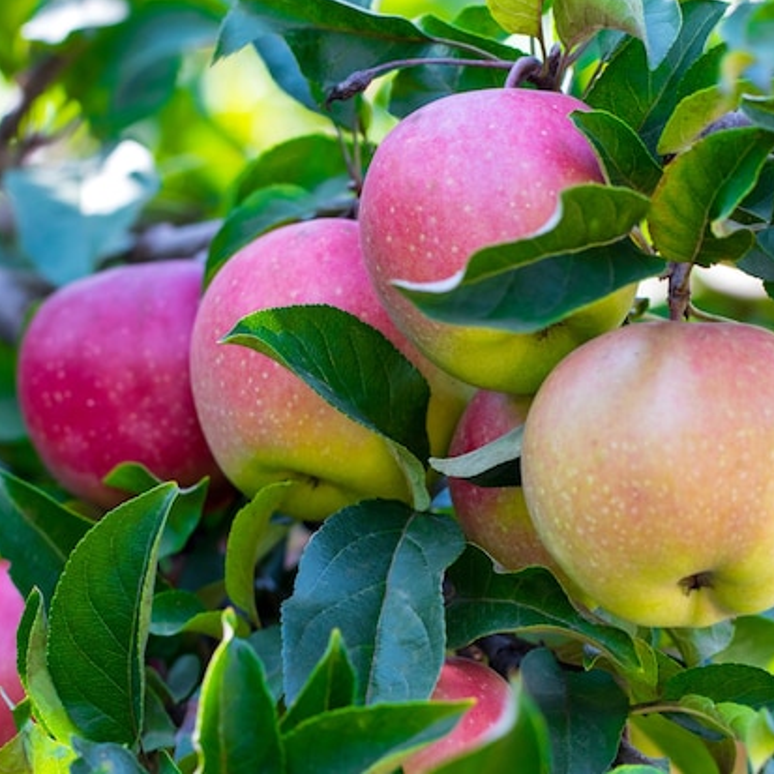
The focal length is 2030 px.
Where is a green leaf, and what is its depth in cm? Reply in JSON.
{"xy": [546, 267], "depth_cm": 46.0}
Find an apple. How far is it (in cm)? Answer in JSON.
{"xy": [683, 471], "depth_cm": 45.2}
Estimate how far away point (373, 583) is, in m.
0.500
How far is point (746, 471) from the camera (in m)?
0.453
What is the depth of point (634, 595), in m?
0.473
